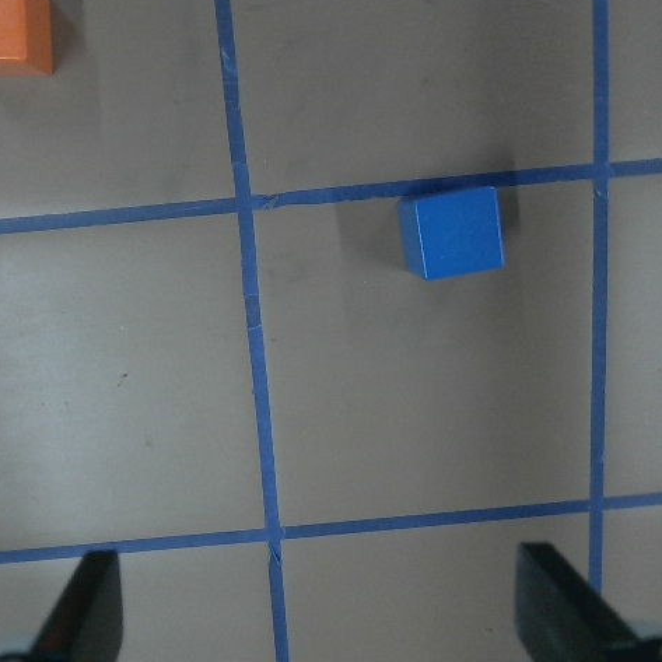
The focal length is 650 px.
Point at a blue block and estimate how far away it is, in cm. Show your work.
Position in the image: (451, 231)
Endpoints: (446, 194), (457, 274)
Size in the image = sqrt((457 - 446)**2 + (274 - 194)**2) = 81 px
Real size ~ 4.8 cm
Depth = focal length * real size / size in the image = 650 * 4.8 / 81 = 38.5 cm
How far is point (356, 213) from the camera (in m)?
0.43
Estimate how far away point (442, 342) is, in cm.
45.3
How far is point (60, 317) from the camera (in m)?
0.45
